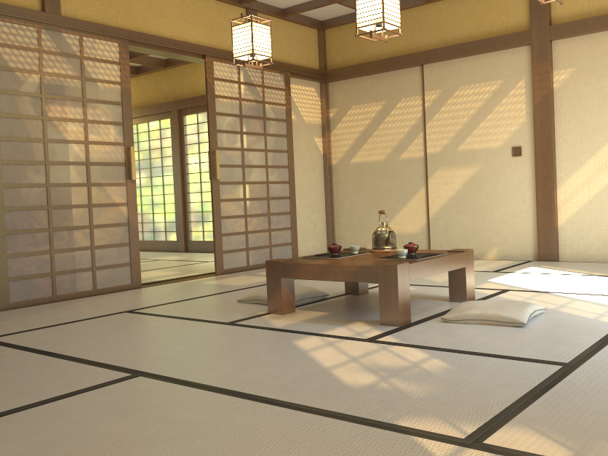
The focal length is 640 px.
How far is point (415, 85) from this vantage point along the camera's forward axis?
7470mm

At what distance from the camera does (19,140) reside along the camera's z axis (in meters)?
5.08

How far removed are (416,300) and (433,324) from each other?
0.85 metres

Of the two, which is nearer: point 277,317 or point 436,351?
point 436,351

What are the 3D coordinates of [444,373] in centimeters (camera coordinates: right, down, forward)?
(58, 60, 264)

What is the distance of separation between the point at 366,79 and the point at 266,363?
5594mm

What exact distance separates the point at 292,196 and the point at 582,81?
3.35 meters

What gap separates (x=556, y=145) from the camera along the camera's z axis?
21.2 ft

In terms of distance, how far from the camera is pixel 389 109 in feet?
25.3

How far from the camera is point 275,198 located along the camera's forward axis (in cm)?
739

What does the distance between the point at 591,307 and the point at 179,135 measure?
7420mm

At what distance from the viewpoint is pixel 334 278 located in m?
3.88

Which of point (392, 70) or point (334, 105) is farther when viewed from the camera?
point (334, 105)

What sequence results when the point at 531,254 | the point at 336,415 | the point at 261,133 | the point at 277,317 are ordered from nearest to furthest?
the point at 336,415
the point at 277,317
the point at 531,254
the point at 261,133

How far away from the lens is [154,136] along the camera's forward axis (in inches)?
414

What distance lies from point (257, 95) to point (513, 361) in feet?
16.6

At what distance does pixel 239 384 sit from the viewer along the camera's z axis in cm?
263

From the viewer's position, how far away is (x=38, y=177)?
17.1 ft

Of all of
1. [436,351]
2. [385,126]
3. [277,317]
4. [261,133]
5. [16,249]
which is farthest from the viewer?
[385,126]

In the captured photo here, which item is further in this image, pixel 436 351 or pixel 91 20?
pixel 91 20

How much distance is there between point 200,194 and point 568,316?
7.03 meters

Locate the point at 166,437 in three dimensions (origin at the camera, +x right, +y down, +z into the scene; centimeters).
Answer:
(-44, 67, 207)

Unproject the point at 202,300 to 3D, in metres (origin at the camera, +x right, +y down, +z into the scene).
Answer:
(-0.77, 0.56, 4.95)
